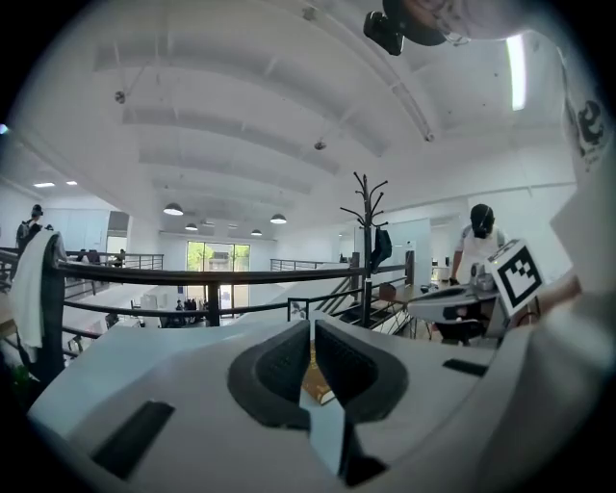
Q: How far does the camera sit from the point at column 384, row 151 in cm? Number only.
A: 292
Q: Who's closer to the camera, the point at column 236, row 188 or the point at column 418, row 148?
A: point at column 418, row 148
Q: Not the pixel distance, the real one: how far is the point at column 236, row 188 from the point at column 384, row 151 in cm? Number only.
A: 465
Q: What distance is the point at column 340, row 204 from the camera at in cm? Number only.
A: 415
